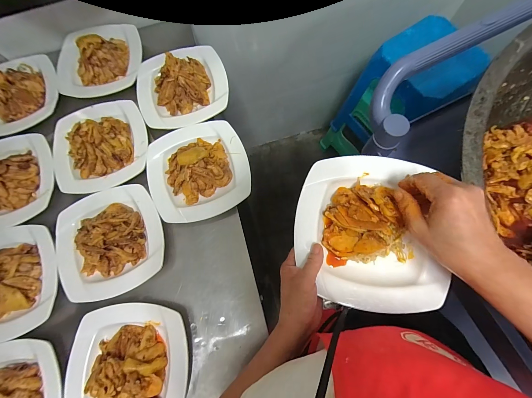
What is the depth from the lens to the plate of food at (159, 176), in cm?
49.8
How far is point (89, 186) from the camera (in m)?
0.455
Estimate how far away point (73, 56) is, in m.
0.505
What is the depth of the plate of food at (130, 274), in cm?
46.1
